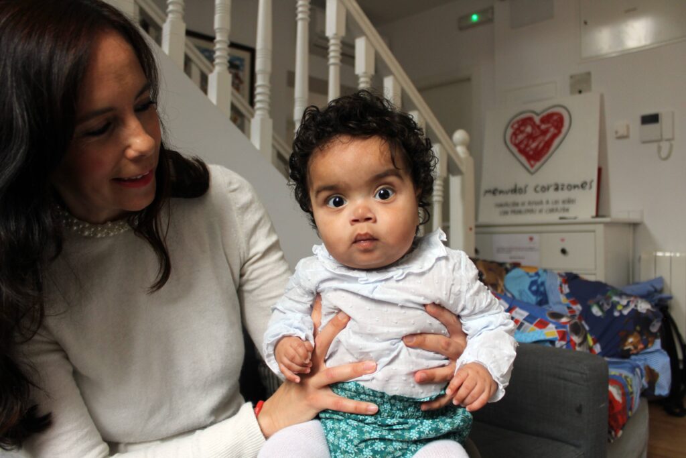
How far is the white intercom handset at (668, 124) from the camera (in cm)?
312.3
